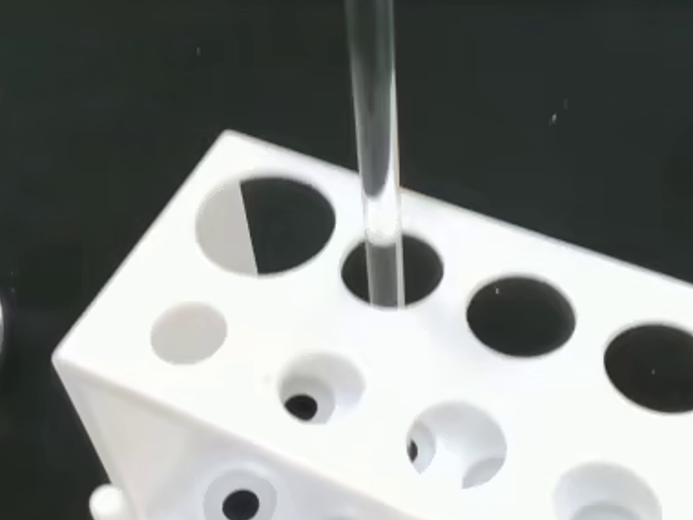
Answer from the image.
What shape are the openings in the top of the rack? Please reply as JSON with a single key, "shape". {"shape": "round"}
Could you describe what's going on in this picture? A white rack with rows of holes sits at an angle over a black surface. A clear, slender glass-like tube or rod stands upright in one of the larger holes, while the other holes in view look empty.
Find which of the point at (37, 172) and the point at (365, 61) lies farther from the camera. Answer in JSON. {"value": "point at (37, 172)"}
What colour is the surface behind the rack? It is black.
